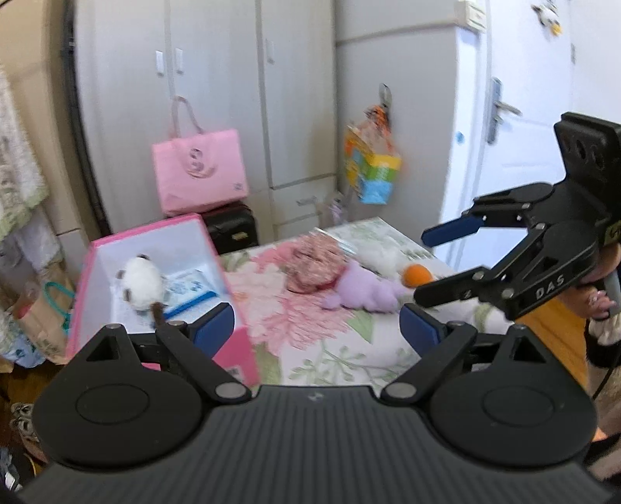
Input: Camera-to-point at (239, 189) range, in centimetres?
Output: 99.4
Input: Which one's further back, the point at (436, 71) or the point at (114, 426)?
Output: point at (436, 71)
Input: What's the depth of the point at (165, 192) in this frame, in centimetres?
Output: 88.7
